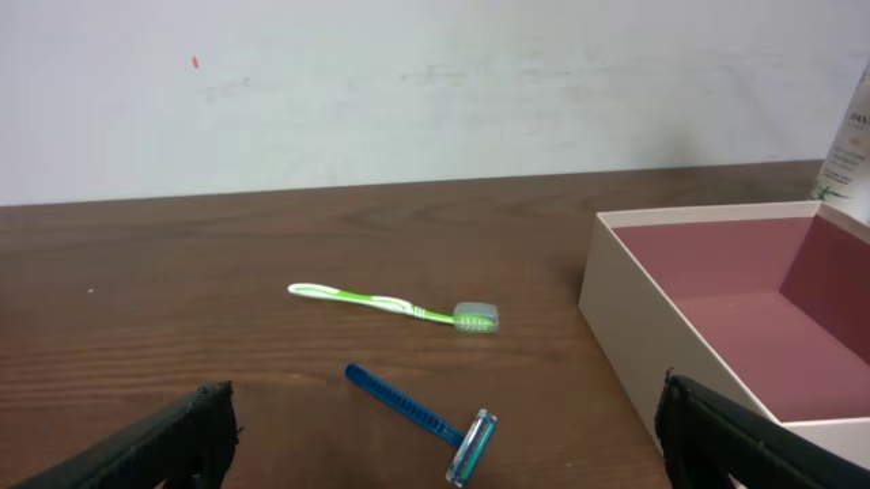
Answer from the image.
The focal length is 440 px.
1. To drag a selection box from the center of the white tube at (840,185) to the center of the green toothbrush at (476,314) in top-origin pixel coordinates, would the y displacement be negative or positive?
positive
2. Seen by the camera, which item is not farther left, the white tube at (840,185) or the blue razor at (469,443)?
the white tube
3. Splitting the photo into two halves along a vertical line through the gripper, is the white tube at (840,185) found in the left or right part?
right
